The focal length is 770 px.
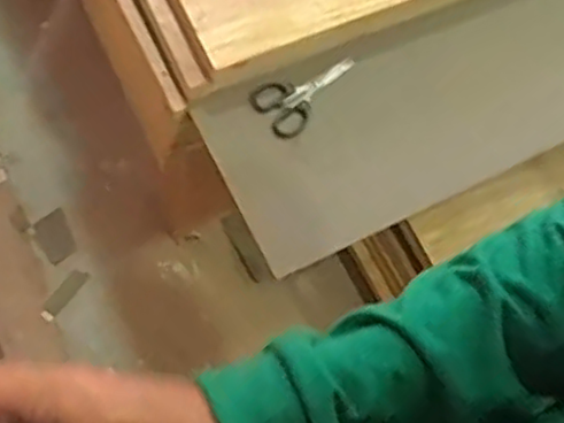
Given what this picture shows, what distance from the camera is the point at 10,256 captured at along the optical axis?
60.44 inches

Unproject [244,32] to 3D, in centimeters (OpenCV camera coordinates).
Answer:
(-4.3, -20.4, 85.8)

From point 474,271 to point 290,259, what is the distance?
517mm

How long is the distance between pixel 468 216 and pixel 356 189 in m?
0.484

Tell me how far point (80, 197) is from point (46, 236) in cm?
10.5

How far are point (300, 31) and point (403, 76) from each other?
0.192 metres

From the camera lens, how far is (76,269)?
1.550m

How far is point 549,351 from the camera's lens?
37.7 cm

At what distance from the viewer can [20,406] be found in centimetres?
32.5

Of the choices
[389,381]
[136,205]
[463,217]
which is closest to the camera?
[389,381]

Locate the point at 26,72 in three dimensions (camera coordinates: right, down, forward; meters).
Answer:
(-0.556, -0.302, 1.621)

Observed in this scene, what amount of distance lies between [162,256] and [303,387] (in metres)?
1.256

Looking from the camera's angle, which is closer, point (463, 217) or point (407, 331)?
point (407, 331)

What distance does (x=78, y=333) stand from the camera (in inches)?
59.66

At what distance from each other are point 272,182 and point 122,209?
0.738 meters

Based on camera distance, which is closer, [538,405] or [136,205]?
[538,405]

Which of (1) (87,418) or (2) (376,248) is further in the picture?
(2) (376,248)

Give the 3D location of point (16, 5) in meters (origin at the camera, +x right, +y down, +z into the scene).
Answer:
(-0.601, -0.467, 1.665)

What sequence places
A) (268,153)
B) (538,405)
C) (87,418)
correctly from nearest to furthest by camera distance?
(87,418) < (538,405) < (268,153)

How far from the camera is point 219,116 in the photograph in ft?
2.916

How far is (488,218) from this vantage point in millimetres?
1374

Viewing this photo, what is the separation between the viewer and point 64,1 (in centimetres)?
161.5

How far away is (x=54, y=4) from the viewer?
1631mm
